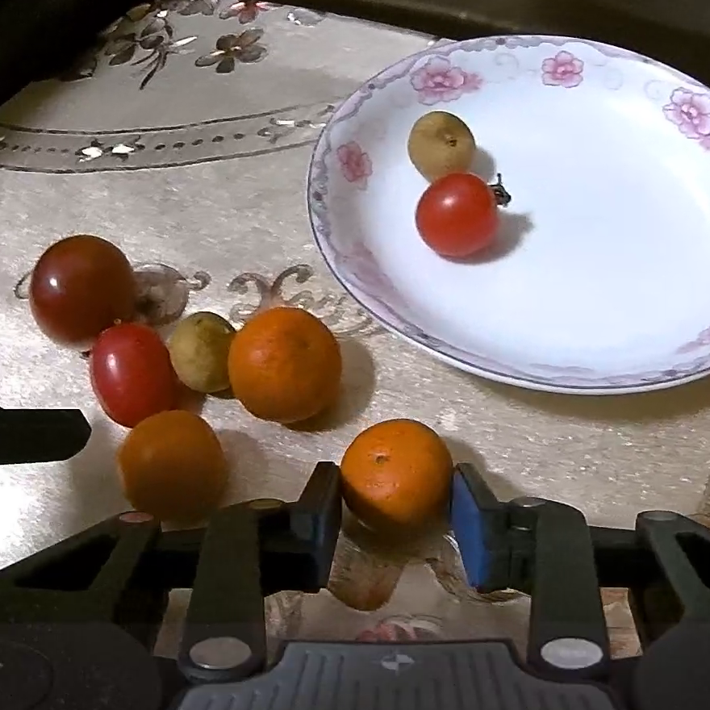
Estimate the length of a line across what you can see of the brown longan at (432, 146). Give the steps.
Real size ≈ 2.6 cm
Endpoints: (408, 154), (472, 134)
Size in the image = √((472 - 408)² + (154 - 134)²) = 67 px
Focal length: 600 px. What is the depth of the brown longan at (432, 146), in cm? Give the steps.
Distance from the camera = focal length · real size / size in the image = 600 · 2.6 / 67 = 23.3 cm
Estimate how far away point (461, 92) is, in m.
0.249
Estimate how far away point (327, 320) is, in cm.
20.8
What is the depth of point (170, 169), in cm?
25.8
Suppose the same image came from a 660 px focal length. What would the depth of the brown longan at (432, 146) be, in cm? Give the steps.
Distance from the camera = focal length · real size / size in the image = 660 · 2.6 / 67 = 25.6 cm
